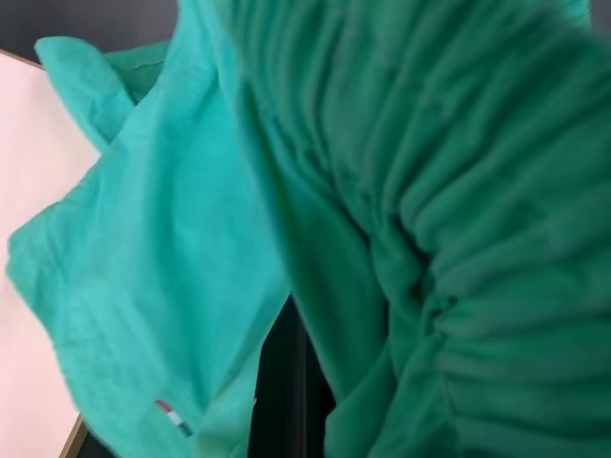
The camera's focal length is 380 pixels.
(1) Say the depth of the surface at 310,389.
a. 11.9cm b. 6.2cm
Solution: b. 6.2cm
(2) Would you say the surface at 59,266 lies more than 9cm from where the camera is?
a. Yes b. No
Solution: a. Yes
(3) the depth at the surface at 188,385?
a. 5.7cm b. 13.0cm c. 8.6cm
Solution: b. 13.0cm
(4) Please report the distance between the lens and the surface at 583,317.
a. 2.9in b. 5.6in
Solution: a. 2.9in
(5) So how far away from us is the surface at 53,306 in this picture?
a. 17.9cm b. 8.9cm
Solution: a. 17.9cm
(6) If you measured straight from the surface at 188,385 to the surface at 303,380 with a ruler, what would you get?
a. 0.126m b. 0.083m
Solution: b. 0.083m
